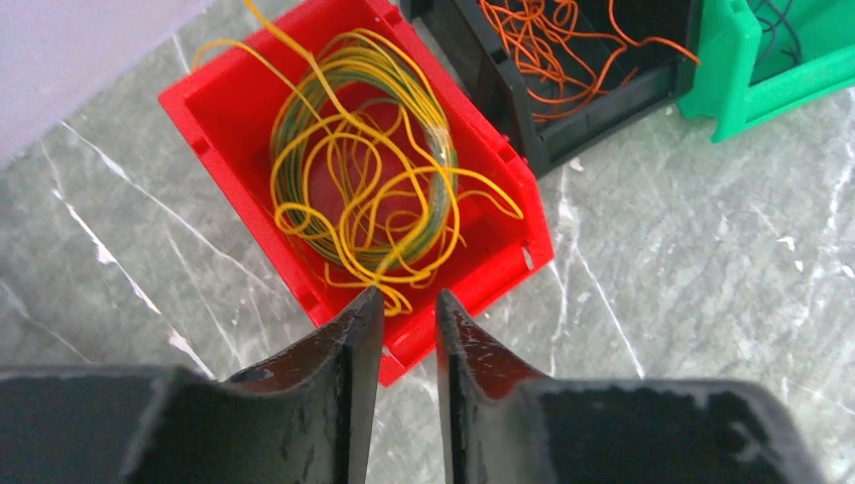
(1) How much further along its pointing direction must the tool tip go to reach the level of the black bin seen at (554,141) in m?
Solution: 0.121
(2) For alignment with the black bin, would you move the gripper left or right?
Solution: right
